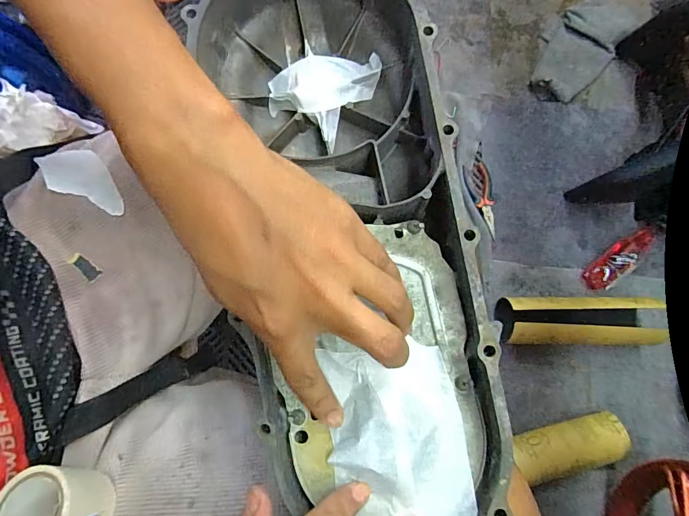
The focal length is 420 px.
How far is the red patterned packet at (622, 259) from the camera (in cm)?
79.9
